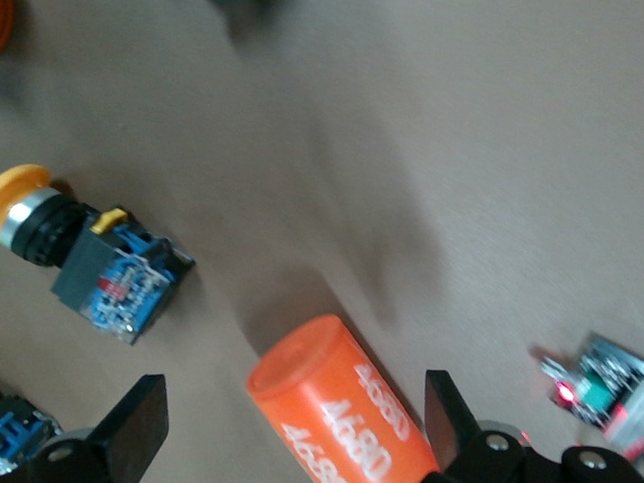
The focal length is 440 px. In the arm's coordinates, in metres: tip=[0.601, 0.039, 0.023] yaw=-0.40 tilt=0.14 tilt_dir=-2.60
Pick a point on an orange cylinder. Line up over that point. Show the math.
Orange cylinder: at (351, 403)
Where the gripper would land: (298, 382)
Offset right in the image ≈ 0.020 m
Offset up in the image ≈ -0.006 m
Image right, in the arm's axes = (cos(yaw), sin(yaw)) = (cos(-0.40), sin(-0.40)) = (0.921, -0.389)
Image up, in the arm's axes = (-sin(yaw), cos(yaw)) = (0.389, 0.921)
Move = offset right × image right + offset up × image up = 0.020 × (0.921, -0.389) + (-0.006) × (0.389, 0.921) = (0.016, -0.013) m
Goal = tip + move = (0.601, 0.039) + (0.016, -0.013) = (0.617, 0.026) m
Distance to move = √(0.016² + (-0.013)²) = 0.021 m
Lined up to begin with (within 0.02 m)? 0.021 ≥ 0.02, so no
